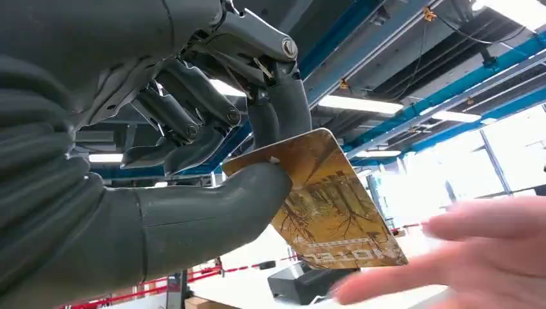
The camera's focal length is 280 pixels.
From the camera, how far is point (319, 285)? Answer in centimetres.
Approximately 44.8 cm.
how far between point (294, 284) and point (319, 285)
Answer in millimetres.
My estimate is 40 mm.
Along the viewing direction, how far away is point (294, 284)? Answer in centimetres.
Maybe 45.1 cm.
